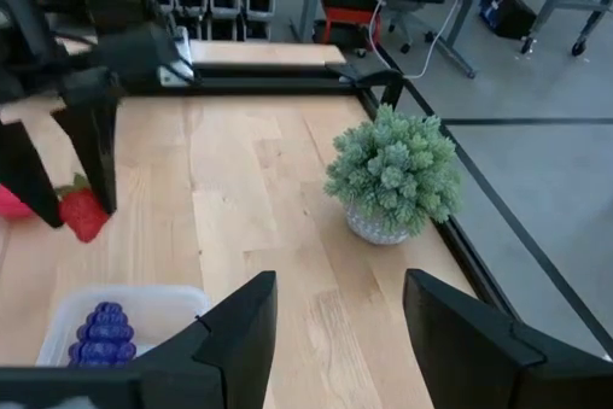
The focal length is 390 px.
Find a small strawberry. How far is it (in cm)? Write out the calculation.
Pixel: (85, 216)
Endpoints: (64, 186), (98, 233)
Apparent size = √((98 - 64)² + (233 - 186)²) = 58 px
True size ≈ 3.7 cm
Depth = focal length × true size / apparent size = 390 × 3.7 / 58 = 24.9 cm
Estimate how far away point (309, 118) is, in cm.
62.2
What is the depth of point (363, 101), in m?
0.672
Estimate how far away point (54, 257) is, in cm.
39.1
